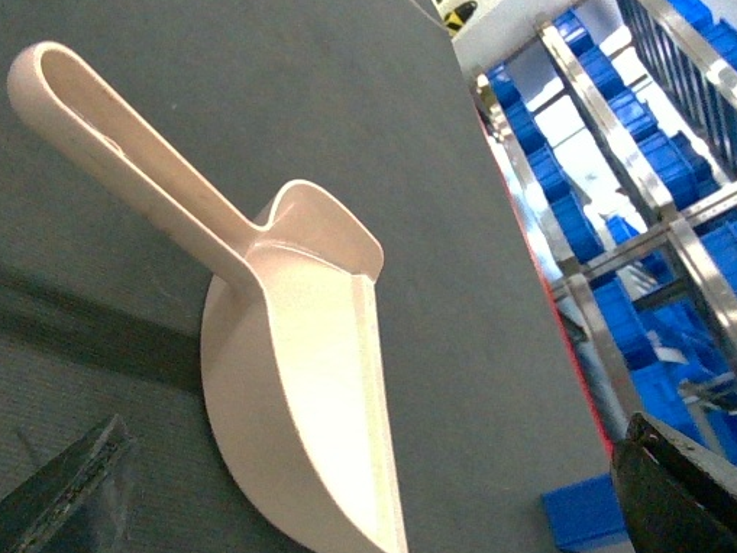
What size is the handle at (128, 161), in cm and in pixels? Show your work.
Physical size ~ 11.6 cm
Edge pixels: (18, 56), (253, 280)
Apparent size = sqrt((253 - 18)**2 + (280 - 56)**2) = 325 px
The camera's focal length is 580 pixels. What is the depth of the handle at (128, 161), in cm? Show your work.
Distance = focal length * physical size / apparent size = 580 * 11.6 / 325 = 20.7 cm
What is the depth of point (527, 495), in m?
0.503
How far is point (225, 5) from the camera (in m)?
0.574
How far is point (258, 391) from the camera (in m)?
0.240
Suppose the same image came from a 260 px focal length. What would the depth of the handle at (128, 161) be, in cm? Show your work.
Distance = focal length * physical size / apparent size = 260 * 11.6 / 325 = 9.3 cm
